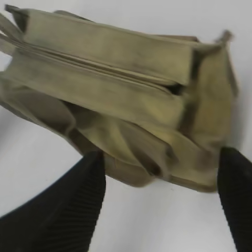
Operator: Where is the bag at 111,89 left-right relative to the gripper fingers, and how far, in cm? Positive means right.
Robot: -4.5
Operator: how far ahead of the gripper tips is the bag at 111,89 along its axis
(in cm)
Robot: 13.5
